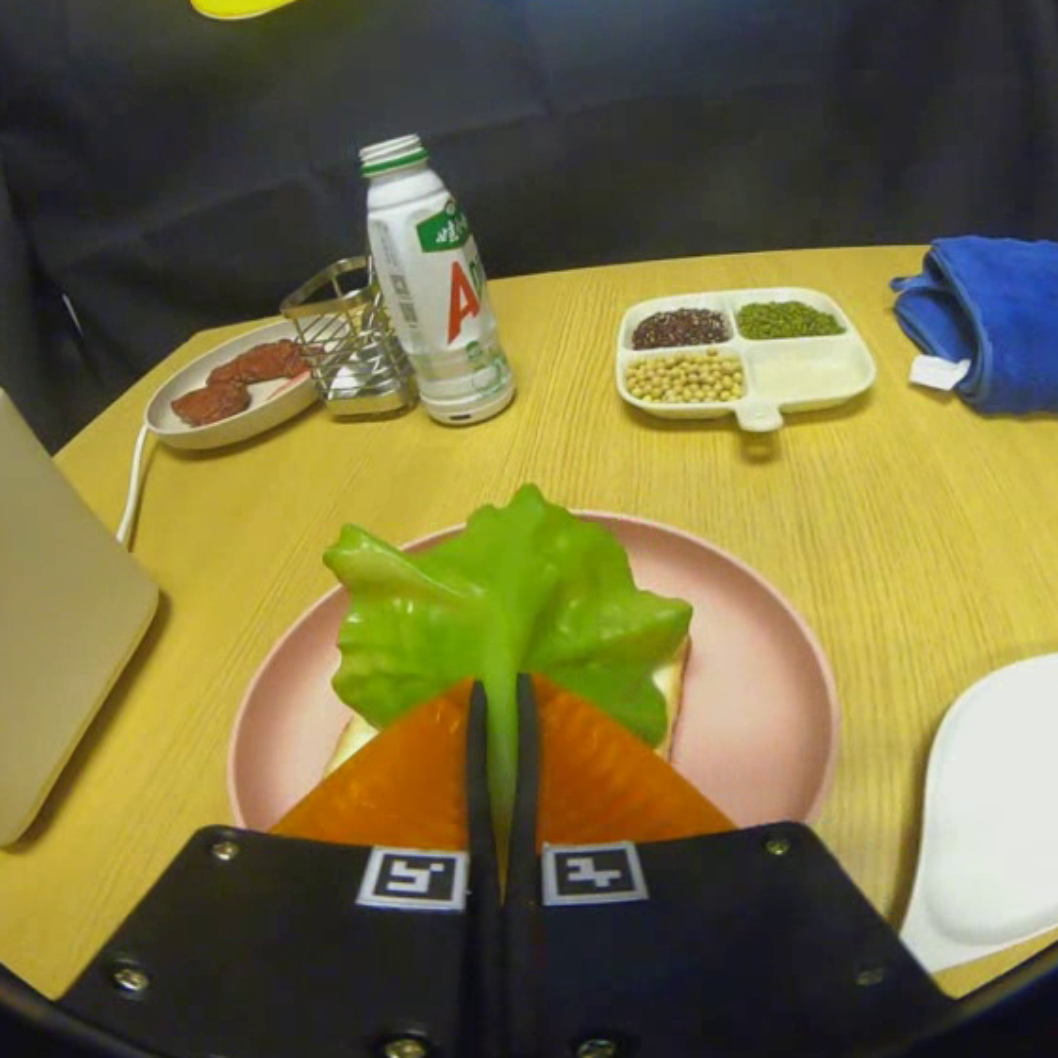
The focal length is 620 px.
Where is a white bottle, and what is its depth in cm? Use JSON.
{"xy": [436, 287], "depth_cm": 34.8}
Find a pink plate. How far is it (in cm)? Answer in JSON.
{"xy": [762, 683], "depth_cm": 18.5}
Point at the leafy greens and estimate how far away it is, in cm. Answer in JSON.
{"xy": [500, 604], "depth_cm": 16.0}
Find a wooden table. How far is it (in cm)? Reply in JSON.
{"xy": [983, 530], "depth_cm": 22.1}
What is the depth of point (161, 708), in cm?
24.4
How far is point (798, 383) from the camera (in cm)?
33.6
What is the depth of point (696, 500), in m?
0.298
